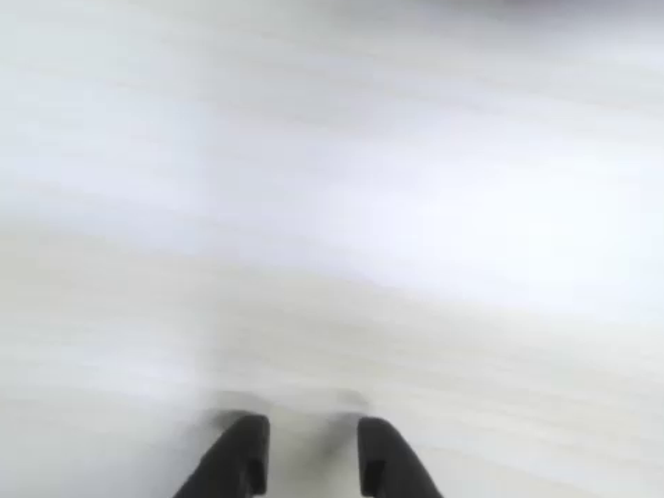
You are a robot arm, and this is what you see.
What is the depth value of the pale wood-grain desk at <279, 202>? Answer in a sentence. Seen from the camera, the pale wood-grain desk at <279, 202> lies at a depth of 12.2 cm.
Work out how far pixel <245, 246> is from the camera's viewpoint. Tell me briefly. Looking through the camera, pixel <245, 246> is about 12.0 cm away.
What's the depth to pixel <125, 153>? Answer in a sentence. By my estimate, pixel <125, 153> is 11.6 cm from the camera.
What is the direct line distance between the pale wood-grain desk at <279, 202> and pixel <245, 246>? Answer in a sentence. As the crow flies, the pale wood-grain desk at <279, 202> to pixel <245, 246> is 1.4 cm.
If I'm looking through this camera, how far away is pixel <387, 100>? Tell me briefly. Pixel <387, 100> is at a depth of 12.8 cm.
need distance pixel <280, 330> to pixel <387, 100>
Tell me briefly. From pixel <280, 330> to pixel <387, 100> it is 6.4 cm.
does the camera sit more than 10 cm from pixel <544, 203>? Yes.
